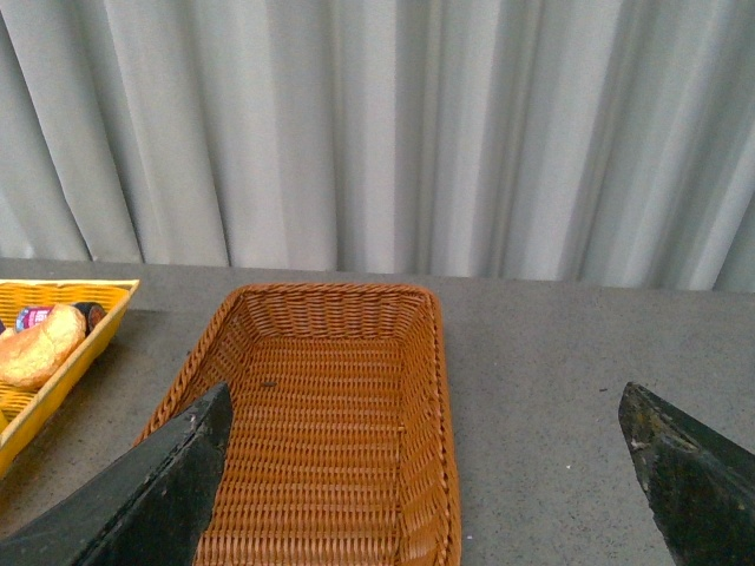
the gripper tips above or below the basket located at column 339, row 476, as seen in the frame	above
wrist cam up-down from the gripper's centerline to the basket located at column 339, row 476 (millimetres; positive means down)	265
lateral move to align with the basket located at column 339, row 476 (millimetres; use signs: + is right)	-41
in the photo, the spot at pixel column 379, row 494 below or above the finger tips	below
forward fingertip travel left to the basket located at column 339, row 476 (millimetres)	186
